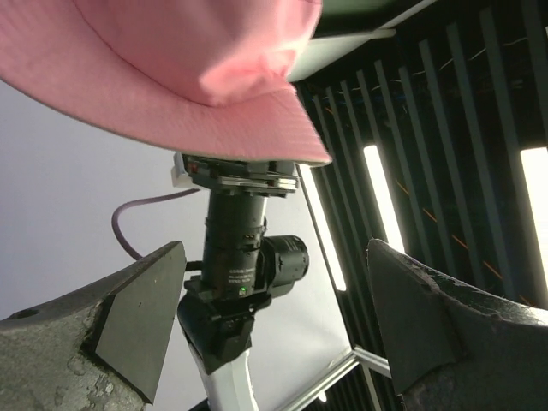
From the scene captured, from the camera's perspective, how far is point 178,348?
0.80m

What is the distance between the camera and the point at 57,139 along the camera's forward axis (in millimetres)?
690

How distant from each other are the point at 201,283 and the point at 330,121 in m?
2.29

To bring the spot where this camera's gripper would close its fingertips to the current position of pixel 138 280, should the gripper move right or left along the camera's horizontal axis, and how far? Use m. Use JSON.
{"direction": "left", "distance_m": 0.040}

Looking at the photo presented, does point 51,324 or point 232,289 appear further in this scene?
point 232,289

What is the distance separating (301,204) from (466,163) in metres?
1.26

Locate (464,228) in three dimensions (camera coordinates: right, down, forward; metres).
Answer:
(1.069, 0.135, 1.916)

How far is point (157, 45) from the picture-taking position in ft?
0.56

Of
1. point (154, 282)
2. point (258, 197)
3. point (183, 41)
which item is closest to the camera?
point (154, 282)

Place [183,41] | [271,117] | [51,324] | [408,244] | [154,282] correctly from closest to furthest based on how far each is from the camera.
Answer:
1. [51,324]
2. [154,282]
3. [183,41]
4. [271,117]
5. [408,244]

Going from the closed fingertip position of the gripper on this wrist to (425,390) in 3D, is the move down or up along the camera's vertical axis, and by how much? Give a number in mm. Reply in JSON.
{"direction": "down", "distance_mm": 32}

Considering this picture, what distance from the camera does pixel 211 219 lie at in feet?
1.05

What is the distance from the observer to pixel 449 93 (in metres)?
1.73

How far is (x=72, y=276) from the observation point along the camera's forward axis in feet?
2.29

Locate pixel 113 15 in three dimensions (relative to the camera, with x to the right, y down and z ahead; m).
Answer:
(-0.082, -0.093, 0.163)

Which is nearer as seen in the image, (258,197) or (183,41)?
(183,41)

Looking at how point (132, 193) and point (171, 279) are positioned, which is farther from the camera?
point (132, 193)

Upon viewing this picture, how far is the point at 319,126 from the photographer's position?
2549 mm

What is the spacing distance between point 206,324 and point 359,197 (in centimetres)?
219.3

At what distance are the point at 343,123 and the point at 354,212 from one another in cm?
67.3

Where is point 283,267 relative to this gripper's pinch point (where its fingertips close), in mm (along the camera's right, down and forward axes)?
(7, 48, 211)

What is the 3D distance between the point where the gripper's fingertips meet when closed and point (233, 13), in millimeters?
126

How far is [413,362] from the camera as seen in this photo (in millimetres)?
100

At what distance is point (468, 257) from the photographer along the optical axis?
2009 millimetres

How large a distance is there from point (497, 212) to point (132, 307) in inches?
78.32

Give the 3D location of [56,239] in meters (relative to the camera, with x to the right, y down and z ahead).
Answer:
(-0.463, 0.071, 0.685)

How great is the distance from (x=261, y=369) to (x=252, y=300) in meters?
0.68
